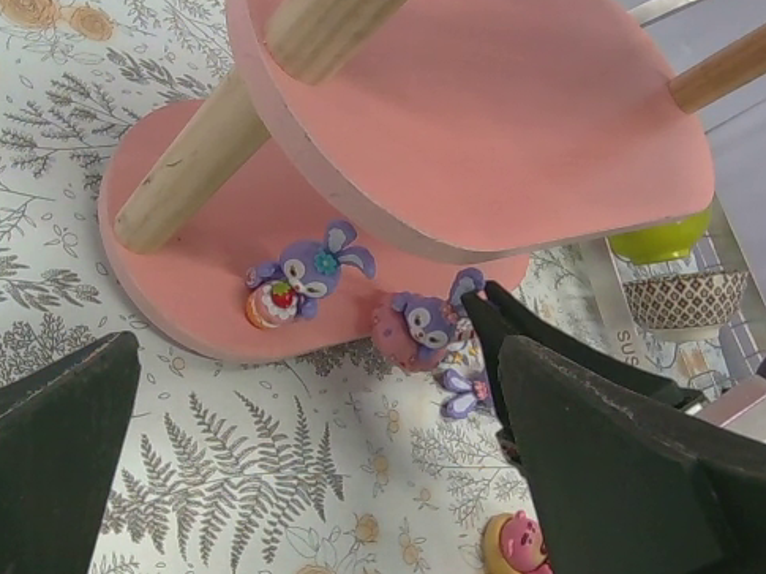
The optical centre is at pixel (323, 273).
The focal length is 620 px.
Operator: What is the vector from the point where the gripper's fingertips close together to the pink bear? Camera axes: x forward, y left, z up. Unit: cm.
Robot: (27.4, -13.9, -17.3)
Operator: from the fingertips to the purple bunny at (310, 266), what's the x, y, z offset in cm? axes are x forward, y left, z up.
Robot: (19.3, 0.6, 2.2)
